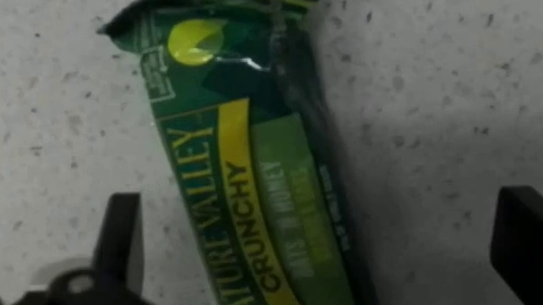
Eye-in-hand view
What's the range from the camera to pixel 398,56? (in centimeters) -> Roughly 17.9cm from the viewpoint.
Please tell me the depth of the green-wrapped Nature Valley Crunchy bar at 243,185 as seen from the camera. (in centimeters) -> Estimated at 16.7cm.
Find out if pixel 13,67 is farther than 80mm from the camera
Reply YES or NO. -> YES
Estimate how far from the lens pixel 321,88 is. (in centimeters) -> It's 18.0cm away.
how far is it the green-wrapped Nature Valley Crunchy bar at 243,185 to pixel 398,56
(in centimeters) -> I'd say 5.4cm.
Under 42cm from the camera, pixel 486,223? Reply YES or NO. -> YES
